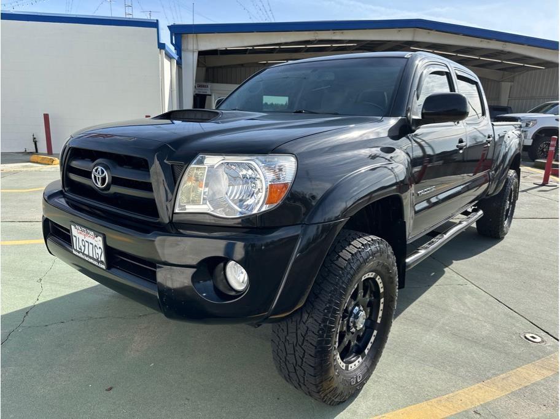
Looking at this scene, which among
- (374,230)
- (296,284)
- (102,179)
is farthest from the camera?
(374,230)

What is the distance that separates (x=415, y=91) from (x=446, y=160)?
0.57m

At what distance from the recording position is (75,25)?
11312 millimetres

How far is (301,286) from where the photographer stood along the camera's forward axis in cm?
162

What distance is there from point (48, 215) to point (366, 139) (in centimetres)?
181

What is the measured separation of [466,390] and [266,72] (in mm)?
2767

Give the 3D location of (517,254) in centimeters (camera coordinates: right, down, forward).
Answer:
(261, 49, 436)

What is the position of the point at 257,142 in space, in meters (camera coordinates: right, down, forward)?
(-0.09, -0.28, 1.68)

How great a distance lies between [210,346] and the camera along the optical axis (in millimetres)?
2441

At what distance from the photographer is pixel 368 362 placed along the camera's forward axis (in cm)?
214

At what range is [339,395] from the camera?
192 centimetres

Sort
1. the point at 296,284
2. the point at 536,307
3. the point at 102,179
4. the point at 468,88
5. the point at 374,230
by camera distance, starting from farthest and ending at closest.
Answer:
the point at 468,88, the point at 536,307, the point at 374,230, the point at 102,179, the point at 296,284

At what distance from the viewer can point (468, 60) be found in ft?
71.6

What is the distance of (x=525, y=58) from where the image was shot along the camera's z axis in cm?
1830

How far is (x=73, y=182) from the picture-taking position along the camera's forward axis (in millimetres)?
2234

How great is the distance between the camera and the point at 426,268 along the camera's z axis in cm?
387

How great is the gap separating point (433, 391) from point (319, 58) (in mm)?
2500

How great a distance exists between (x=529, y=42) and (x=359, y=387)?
18.8 metres

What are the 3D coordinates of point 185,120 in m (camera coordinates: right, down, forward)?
(-0.53, -0.51, 2.25)

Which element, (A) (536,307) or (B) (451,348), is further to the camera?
(A) (536,307)

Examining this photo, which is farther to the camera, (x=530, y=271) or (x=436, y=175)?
(x=530, y=271)

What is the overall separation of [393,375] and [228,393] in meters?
0.93
